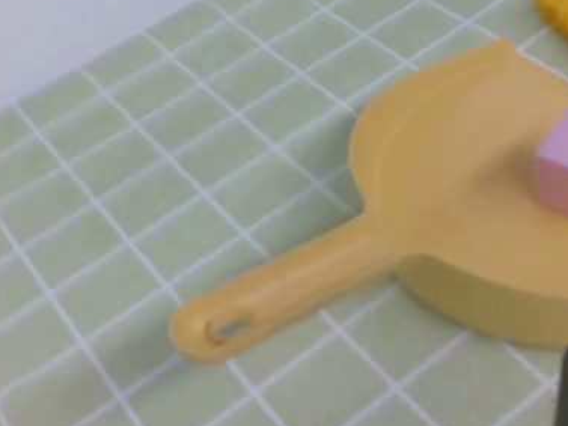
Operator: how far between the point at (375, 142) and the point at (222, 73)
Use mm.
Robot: 132
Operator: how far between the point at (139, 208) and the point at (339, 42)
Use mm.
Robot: 174
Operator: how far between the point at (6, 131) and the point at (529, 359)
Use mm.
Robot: 358
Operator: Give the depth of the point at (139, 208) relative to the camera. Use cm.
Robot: 51
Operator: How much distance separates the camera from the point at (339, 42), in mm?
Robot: 583
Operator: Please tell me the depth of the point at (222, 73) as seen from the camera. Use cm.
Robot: 58
